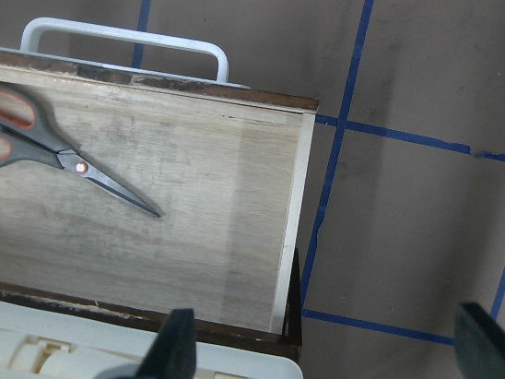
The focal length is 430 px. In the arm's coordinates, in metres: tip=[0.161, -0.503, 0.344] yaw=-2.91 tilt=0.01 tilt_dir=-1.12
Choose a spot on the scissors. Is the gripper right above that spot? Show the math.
Scissors: at (25, 132)
Where the gripper would land: (304, 181)
Error right in the picture: about -0.242 m
Error up in the picture: about 0.066 m
Picture right, in the arm's axes = (cos(yaw), sin(yaw)) = (cos(-2.91), sin(-2.91)) = (-0.973, -0.230)
Picture up, in the arm's axes = (-sin(yaw), cos(yaw)) = (0.230, -0.973)
Move = error right * picture right + error up * picture up = -0.242 * (-0.973, -0.230) + 0.066 * (0.230, -0.973) = (0.251, -0.009) m
New position = tip + move = (0.161, -0.503) + (0.251, -0.009) = (0.412, -0.512) m
Distance to move = sqrt(0.251^2 + (-0.009)^2) = 0.251 m
Lined up (within 0.02 m)? 0.251 >= 0.02, so no
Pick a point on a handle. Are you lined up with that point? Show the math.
Handle: at (37, 26)
Where the gripper would land: (304, 181)
Error right in the picture: about -0.212 m
Error up in the picture: about 0.151 m
Picture right, in the arm's axes = (cos(yaw), sin(yaw)) = (cos(-2.91), sin(-2.91)) = (-0.973, -0.230)
Picture up, in the arm's axes = (-sin(yaw), cos(yaw)) = (0.230, -0.973)
Move = error right * picture right + error up * picture up = -0.212 * (-0.973, -0.230) + 0.151 * (0.230, -0.973) = (0.241, -0.098) m
New position = tip + move = (0.161, -0.503) + (0.241, -0.098) = (0.402, -0.601) m
Distance to move = sqrt(0.241^2 + (-0.098)^2) = 0.260 m
Lined up (within 0.02 m)? 0.260 >= 0.02, so no
